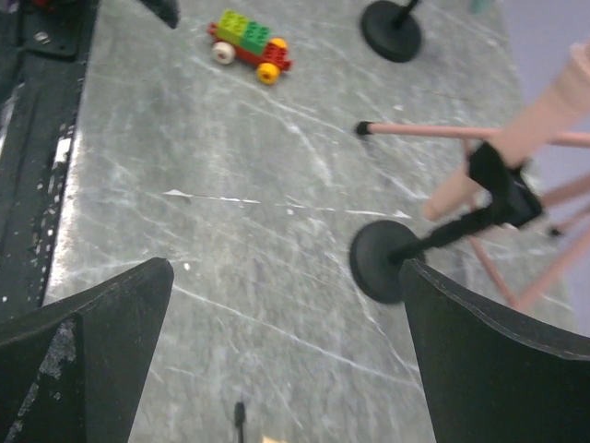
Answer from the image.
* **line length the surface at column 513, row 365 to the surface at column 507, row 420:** 0.4 inches
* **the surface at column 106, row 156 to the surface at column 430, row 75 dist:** 20.4 inches
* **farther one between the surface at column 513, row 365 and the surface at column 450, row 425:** The surface at column 450, row 425
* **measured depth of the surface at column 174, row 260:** 17.5 inches
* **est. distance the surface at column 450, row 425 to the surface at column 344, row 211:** 17.1 inches
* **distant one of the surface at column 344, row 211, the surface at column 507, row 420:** The surface at column 344, row 211
